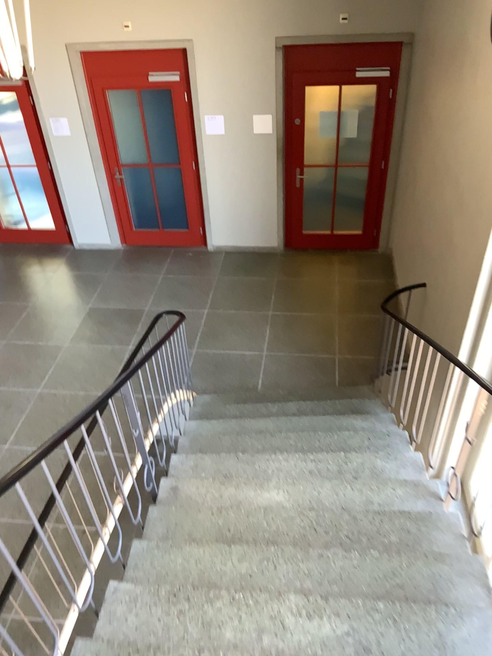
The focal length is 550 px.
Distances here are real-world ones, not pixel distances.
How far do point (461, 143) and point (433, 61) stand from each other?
1354 mm

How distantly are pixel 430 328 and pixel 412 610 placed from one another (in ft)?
8.17

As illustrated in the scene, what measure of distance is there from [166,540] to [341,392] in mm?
2518

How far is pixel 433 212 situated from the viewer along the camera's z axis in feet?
14.1

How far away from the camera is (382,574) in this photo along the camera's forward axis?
242 cm

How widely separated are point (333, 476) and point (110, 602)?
1.53 metres

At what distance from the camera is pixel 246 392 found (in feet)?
15.7

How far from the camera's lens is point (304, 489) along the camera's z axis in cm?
313

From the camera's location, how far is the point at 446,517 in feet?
9.36

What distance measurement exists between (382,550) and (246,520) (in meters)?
0.70

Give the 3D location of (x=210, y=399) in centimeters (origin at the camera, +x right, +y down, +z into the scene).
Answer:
(-30, 68, 472)

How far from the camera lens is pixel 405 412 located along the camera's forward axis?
3.85 m

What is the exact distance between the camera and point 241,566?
2.47 metres

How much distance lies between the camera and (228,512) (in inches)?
116

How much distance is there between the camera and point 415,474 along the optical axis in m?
3.32

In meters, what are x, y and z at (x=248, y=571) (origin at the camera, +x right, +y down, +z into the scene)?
(0.02, 1.11, 2.43)

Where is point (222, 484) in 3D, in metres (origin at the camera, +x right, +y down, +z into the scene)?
(-0.13, 0.96, 3.22)
